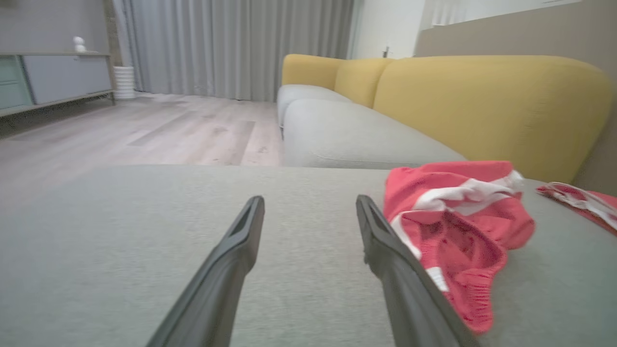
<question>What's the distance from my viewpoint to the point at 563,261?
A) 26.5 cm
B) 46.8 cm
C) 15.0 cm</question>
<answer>A) 26.5 cm</answer>
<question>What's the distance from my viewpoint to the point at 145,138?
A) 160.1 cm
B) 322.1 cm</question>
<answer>A) 160.1 cm</answer>
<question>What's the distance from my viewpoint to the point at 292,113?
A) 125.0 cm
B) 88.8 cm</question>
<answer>A) 125.0 cm</answer>
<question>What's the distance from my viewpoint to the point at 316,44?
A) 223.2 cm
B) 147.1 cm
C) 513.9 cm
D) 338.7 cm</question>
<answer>D) 338.7 cm</answer>
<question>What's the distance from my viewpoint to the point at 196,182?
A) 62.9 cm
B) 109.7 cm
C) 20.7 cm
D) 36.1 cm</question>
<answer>D) 36.1 cm</answer>
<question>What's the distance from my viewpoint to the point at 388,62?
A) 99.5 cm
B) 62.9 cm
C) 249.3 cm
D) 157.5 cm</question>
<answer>D) 157.5 cm</answer>
